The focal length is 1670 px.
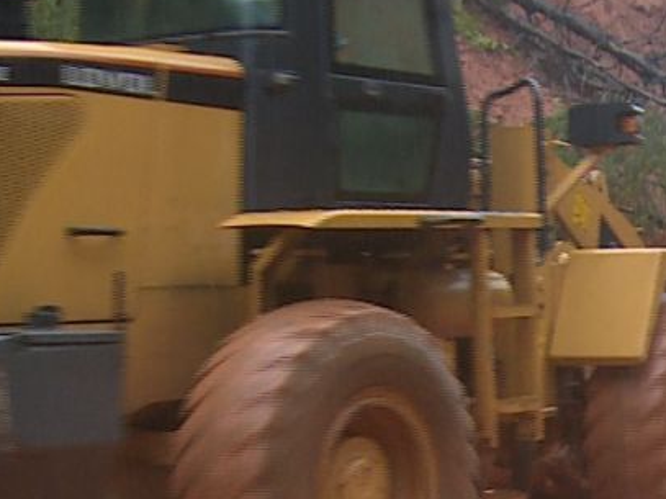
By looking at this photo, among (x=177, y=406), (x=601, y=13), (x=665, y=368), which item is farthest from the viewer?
(x=601, y=13)

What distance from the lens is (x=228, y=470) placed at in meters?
5.31

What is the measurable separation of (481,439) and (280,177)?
147cm

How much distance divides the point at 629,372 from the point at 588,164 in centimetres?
116

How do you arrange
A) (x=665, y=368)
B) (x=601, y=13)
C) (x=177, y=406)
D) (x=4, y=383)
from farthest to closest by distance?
(x=601, y=13), (x=665, y=368), (x=177, y=406), (x=4, y=383)

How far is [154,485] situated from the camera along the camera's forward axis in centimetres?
594

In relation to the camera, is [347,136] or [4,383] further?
[347,136]

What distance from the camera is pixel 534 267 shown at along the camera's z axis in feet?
24.0

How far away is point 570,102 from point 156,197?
13785 mm

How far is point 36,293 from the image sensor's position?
5439 millimetres

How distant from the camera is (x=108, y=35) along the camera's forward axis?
657 centimetres

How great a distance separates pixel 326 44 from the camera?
20.6 feet

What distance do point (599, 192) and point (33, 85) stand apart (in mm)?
3804

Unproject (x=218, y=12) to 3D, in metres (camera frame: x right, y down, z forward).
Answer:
(-0.42, -0.87, 6.23)

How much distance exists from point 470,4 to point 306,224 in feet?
48.7

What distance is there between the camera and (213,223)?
5986 millimetres

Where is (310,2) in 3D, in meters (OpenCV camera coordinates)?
(-0.08, -0.91, 6.22)

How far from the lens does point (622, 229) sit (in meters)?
8.74

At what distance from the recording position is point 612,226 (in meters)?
8.69

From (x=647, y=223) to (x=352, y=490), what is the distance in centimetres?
987

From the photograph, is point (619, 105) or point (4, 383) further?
point (619, 105)

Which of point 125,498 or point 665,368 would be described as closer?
point 125,498

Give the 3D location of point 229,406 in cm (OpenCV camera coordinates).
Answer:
(-32, 50, 537)
